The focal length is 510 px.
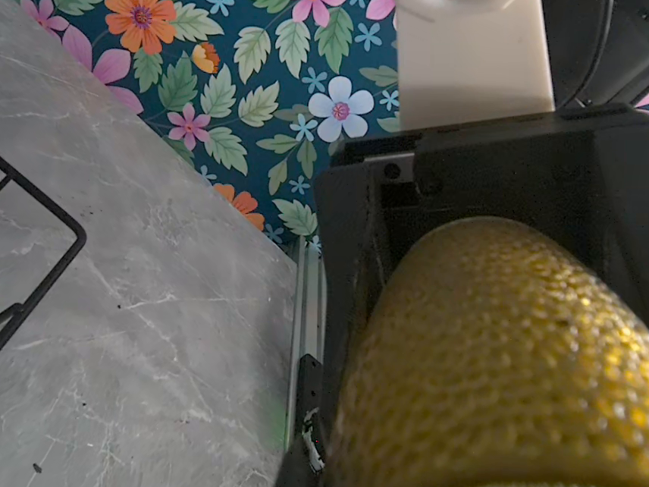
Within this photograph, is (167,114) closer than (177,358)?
No

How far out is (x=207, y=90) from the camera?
663mm

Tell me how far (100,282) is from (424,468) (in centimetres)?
42.2

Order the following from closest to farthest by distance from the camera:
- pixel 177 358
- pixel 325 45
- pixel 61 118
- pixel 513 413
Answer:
1. pixel 513 413
2. pixel 177 358
3. pixel 61 118
4. pixel 325 45

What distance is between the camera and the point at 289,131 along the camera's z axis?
69.7 cm

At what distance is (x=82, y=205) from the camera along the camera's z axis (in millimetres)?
466

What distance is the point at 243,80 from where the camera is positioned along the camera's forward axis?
657 millimetres

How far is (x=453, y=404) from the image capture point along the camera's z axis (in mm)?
70

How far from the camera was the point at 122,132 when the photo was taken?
22.46 inches

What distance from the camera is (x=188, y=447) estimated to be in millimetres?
423

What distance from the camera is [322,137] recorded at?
2.306 ft

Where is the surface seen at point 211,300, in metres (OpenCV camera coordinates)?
(-0.118, 0.053, 0.542)

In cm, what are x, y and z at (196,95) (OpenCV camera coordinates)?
(-17.2, -18.7, 66.6)

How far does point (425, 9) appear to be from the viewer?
128mm

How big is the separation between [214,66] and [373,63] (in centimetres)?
20.7

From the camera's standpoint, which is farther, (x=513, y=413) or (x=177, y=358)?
(x=177, y=358)

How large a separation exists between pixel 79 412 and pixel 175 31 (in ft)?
1.449

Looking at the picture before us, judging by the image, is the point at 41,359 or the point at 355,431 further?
the point at 41,359

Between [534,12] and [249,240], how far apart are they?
553 mm

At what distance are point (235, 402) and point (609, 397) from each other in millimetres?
455

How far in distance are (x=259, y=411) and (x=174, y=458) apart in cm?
11.5

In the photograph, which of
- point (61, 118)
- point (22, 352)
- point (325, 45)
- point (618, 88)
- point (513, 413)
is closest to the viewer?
point (513, 413)

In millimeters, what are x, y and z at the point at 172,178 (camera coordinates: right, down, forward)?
(-181, -74, 601)
